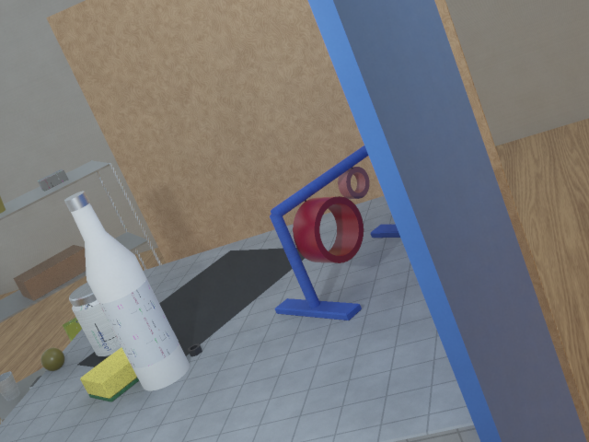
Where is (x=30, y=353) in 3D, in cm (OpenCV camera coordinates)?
(-137.5, 68.9, 439.8)

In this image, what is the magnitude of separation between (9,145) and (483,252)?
4645 millimetres

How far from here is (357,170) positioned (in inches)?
51.55

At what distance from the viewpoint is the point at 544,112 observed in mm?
4363

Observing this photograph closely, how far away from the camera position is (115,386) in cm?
124.8

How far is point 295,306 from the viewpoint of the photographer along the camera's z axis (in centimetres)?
127.2

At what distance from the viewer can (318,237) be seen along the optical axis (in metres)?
1.191

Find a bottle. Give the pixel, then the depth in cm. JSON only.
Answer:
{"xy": [128, 302], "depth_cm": 117.9}

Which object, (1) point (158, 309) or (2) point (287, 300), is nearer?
(1) point (158, 309)

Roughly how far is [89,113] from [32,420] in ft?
12.917

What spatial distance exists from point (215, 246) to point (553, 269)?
4.929 feet

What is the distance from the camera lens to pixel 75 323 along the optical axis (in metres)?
2.965

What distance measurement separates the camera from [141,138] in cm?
189.9

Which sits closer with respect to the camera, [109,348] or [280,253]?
[109,348]

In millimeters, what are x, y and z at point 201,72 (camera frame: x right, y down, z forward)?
(-200, -319, 1809)

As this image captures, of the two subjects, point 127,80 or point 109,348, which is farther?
point 127,80

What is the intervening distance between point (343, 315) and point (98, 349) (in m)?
0.466

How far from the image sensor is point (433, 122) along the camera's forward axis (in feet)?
3.422
